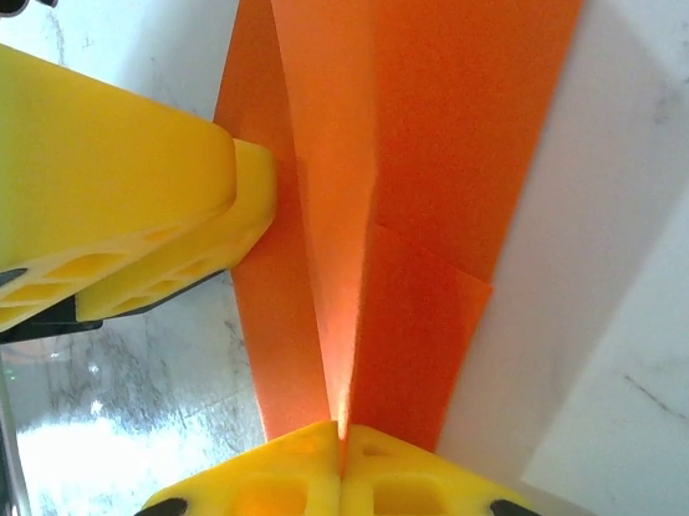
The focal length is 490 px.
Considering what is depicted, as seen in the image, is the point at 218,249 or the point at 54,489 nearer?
the point at 218,249

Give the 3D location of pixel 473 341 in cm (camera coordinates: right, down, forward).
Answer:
(2.2, 1.4, 8.2)

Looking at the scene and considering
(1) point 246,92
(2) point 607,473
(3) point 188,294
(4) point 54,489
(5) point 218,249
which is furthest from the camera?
(4) point 54,489

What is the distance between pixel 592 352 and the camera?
6.9 cm

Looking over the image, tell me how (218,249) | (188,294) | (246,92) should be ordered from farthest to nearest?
(188,294) → (246,92) → (218,249)

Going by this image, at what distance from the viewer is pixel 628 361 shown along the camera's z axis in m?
0.066

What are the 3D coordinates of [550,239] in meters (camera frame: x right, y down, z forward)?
(0.031, -0.003, 0.075)

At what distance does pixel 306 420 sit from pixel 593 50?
0.285ft

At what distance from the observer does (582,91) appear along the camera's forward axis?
0.073 meters

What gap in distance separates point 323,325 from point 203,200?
0.032 m

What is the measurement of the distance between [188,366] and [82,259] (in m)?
0.074

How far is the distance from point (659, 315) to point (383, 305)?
0.133 ft

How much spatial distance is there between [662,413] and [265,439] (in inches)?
3.41

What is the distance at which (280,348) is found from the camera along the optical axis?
4.51 inches

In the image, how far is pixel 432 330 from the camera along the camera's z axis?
0.275ft

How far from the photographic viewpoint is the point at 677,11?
0.065 metres

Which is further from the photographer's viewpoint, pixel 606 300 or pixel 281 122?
pixel 281 122

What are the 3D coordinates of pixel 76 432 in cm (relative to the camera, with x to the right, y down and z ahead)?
(-11.8, 7.7, 21.1)

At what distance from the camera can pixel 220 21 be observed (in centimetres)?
14.8

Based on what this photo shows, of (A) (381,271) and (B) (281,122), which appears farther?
(B) (281,122)

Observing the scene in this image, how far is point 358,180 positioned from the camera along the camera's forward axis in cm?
8.7

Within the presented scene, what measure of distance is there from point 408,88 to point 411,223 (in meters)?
0.023

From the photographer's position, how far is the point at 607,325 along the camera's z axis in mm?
68
